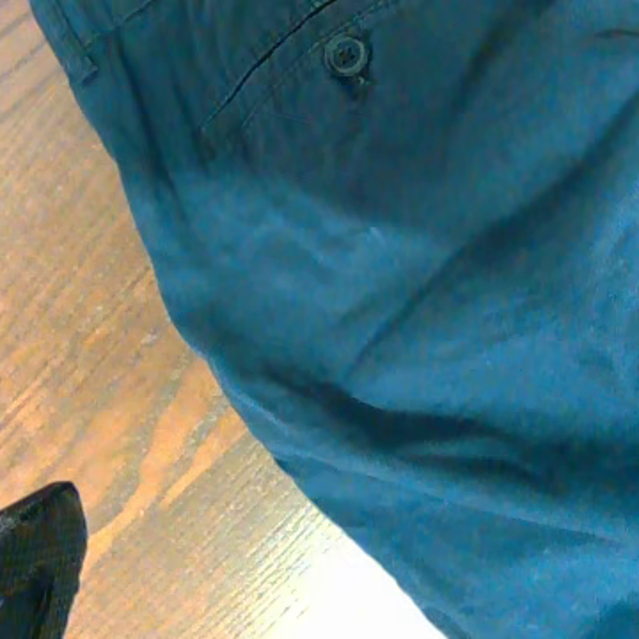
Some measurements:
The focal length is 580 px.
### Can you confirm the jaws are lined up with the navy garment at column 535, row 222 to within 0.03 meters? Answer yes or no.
No

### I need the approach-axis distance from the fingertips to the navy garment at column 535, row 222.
0.107 meters

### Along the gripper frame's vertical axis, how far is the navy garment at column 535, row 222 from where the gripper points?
Up 0.023 meters

